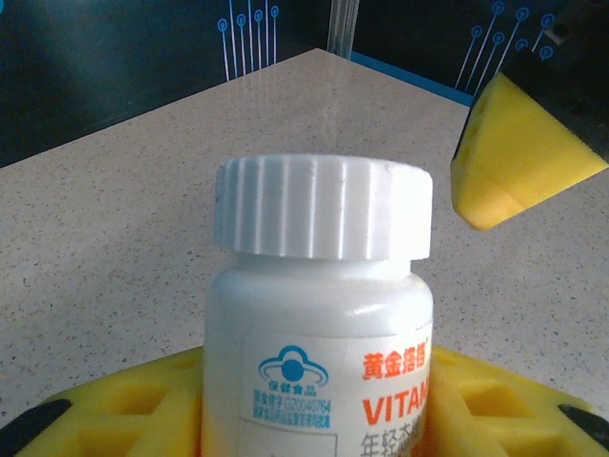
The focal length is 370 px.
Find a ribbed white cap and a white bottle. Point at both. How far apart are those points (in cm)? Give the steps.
Ribbed white cap: pixel (290, 205), depth ≈ 5.2 cm
White bottle: pixel (318, 313), depth ≈ 5.1 cm
Gap across the image ≈ 1.5 cm
Depth gap = 5.2 − 5.1 = 0.1 cm
Distance = √(gap across the image² + depth gap²) = √(1.5² + 0.1²) = 1.5 cm
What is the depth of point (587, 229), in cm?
41.1
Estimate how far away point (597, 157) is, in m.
0.144
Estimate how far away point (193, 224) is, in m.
0.378
